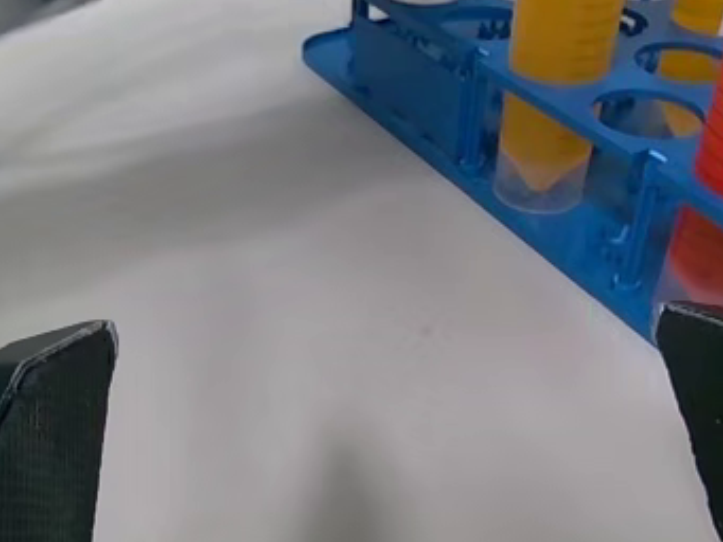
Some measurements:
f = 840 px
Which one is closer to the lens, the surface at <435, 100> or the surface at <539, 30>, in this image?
surface at <539, 30>
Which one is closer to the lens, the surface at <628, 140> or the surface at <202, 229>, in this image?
surface at <628, 140>
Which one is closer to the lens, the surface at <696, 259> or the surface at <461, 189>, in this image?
surface at <696, 259>
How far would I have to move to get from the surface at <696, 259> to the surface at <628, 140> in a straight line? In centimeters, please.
3.3
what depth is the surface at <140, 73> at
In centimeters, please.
34.4
